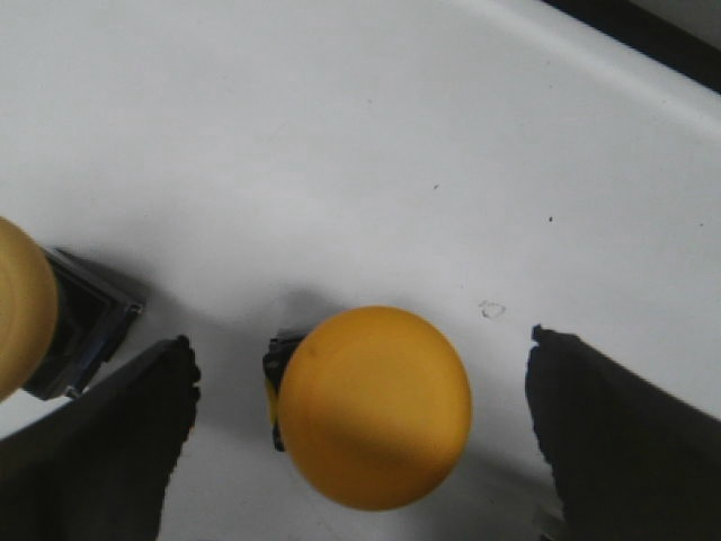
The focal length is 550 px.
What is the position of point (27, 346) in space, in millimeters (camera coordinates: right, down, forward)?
(-59, 18, 98)

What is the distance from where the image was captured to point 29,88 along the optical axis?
176 mm

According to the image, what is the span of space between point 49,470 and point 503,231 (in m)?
0.164

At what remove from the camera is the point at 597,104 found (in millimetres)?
215

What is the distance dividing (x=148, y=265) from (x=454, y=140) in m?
0.114

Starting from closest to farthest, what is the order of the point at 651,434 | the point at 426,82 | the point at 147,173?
the point at 651,434, the point at 147,173, the point at 426,82

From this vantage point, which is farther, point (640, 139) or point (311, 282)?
point (640, 139)

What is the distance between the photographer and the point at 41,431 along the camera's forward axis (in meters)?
0.073

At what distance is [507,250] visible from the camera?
199 mm

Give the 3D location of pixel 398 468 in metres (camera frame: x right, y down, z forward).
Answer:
(0.007, 0.043, 0.107)

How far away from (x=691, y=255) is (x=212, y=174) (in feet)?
0.591

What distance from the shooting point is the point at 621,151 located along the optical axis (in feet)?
0.702

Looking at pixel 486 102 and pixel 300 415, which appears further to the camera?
pixel 486 102

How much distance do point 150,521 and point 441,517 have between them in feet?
0.376

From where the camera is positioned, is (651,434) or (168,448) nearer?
(651,434)

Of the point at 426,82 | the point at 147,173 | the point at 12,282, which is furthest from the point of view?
the point at 426,82

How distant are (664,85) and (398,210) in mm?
123

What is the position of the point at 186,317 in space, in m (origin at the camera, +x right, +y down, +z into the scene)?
(-0.055, 0.023, 0.175)

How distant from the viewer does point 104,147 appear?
0.583 ft

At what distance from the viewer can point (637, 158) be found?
8.46 inches

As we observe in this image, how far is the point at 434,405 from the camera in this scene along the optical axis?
0.362ft

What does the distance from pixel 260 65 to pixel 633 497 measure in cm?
16.7

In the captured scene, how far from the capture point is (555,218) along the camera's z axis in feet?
0.672
